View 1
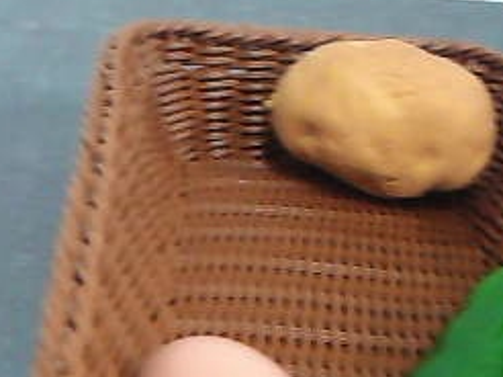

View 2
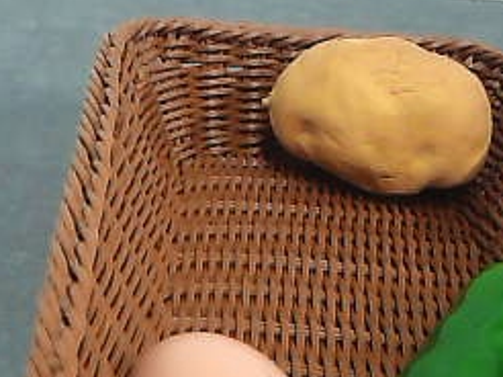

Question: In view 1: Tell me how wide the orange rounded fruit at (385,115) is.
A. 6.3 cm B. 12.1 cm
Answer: A.

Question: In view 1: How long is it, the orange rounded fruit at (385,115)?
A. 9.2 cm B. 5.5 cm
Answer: A.

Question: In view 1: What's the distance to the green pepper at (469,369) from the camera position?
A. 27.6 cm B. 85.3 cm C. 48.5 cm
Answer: A.

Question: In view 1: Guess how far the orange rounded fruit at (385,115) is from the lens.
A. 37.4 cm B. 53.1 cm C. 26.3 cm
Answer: A.

